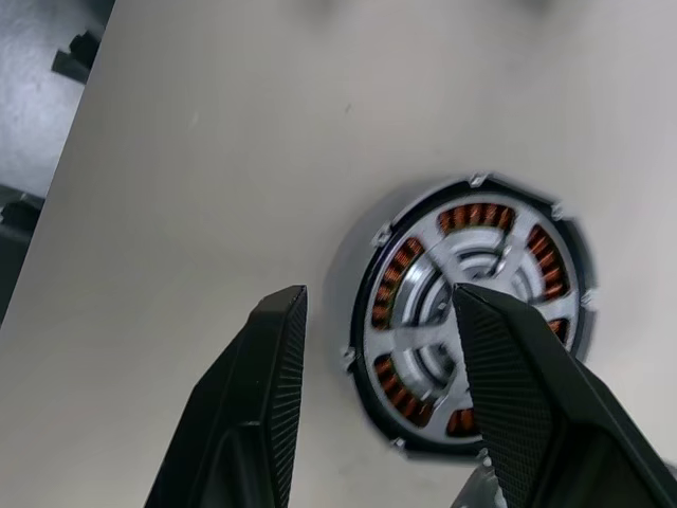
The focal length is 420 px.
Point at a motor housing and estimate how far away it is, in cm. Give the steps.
Location: (423, 339)
Edges: (360, 400), (566, 217)
Span in the image = √((566 - 360)² + (400 - 217)²) = 276 px
True span ≈ 9.2 cm
Distance from the camera = focal length · true span / span in the image = 420 · 9.2 / 276 = 14.0 cm
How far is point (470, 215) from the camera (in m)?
0.134
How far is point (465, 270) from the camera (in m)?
0.135
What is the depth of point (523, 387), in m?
0.067
